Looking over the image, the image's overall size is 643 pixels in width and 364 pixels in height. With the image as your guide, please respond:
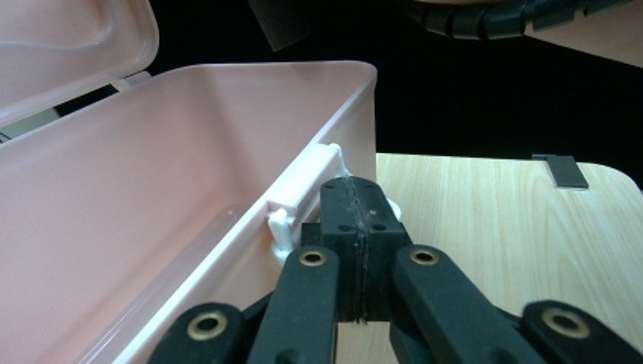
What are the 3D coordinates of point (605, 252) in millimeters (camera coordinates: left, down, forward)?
(-184, 45, 211)

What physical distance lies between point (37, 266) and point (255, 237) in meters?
0.17

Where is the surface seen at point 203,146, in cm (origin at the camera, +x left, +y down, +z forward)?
(9.5, -2.9, 26.7)

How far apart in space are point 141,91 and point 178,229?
105 millimetres

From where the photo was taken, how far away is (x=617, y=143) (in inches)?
21.57

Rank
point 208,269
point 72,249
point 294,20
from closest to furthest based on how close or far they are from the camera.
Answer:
point 208,269, point 294,20, point 72,249

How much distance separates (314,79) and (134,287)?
186 mm

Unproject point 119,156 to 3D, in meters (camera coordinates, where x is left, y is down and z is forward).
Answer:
(0.128, -0.016, 0.208)

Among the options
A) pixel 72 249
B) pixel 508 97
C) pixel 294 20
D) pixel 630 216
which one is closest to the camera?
pixel 294 20

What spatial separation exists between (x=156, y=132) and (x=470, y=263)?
23.3 centimetres

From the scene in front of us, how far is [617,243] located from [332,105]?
0.21 m

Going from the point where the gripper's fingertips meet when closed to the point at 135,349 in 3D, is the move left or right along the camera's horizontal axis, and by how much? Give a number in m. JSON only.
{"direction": "left", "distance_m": 0.042}

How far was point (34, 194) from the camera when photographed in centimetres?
16.8

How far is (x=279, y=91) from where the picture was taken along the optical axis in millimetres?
219

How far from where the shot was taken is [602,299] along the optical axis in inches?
7.34

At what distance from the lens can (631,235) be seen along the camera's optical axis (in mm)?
218

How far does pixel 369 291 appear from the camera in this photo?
0.08m

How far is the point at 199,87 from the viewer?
0.24 metres

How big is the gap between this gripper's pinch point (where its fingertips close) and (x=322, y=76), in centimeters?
11.3

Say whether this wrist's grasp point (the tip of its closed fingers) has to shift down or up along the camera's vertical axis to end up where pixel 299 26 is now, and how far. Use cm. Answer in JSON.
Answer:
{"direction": "up", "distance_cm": 8.6}

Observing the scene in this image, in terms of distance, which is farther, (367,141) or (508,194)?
(508,194)

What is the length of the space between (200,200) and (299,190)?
0.695 feet

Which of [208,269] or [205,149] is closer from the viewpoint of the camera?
[208,269]

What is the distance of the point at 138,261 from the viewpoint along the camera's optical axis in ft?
0.75

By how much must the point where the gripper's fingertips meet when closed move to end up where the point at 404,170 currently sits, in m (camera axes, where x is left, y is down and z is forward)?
(-0.070, -0.019, 0.203)

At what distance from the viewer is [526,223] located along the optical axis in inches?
9.42

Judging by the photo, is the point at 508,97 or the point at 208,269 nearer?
the point at 208,269
